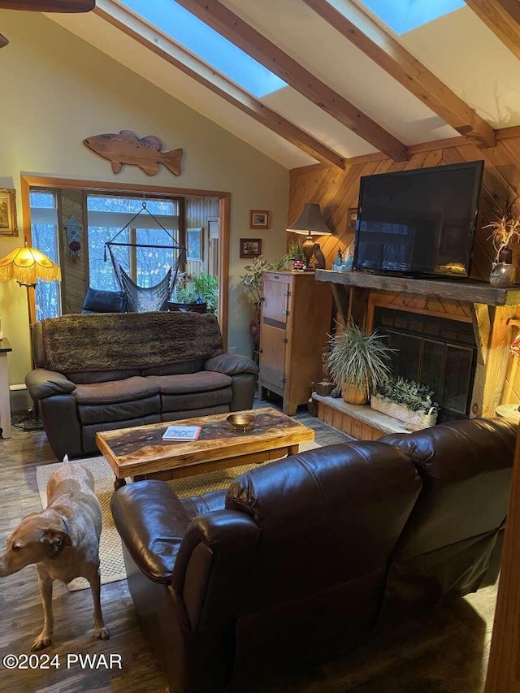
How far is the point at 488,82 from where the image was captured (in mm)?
2756

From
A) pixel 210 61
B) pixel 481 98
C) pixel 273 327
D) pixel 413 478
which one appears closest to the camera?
pixel 413 478

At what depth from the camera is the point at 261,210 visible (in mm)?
5273

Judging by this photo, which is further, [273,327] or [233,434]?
[273,327]

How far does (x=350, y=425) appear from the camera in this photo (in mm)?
4164

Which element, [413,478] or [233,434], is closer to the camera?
[413,478]

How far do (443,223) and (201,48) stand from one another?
224 cm

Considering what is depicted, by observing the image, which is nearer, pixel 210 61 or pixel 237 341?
pixel 210 61

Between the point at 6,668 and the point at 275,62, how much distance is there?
3529 mm

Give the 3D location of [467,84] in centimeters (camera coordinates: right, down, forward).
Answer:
(120, -151, 285)

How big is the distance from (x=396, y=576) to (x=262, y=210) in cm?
421

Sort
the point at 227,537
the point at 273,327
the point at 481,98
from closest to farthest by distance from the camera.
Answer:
the point at 227,537 < the point at 481,98 < the point at 273,327

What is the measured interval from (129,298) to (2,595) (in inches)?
175

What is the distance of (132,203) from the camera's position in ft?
24.5

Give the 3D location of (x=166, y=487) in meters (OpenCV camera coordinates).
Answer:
(-0.41, 0.62, 2.16)

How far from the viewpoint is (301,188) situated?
5176mm

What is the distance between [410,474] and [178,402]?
8.55 feet

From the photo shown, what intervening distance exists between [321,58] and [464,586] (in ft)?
10.3

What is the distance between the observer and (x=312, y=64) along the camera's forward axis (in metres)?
3.33

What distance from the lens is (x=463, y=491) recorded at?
165 centimetres

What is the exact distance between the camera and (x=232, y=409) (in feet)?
13.6

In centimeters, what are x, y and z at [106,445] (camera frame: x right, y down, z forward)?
(-86, 56, 277)

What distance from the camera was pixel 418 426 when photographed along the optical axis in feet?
12.0
